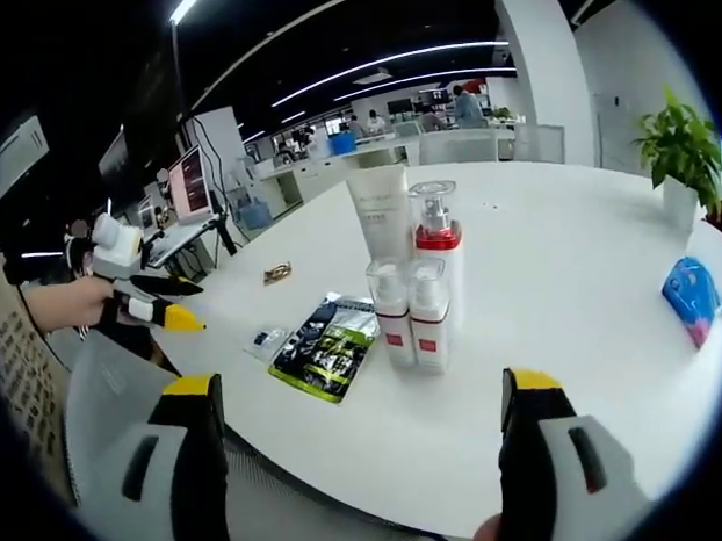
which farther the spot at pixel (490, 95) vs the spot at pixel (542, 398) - The spot at pixel (490, 95)
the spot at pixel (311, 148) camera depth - 283.1 cm
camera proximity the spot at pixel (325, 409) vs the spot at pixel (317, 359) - The spot at pixel (325, 409)
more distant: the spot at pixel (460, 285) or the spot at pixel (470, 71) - The spot at pixel (470, 71)
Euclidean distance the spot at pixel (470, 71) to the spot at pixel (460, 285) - 590.6 cm
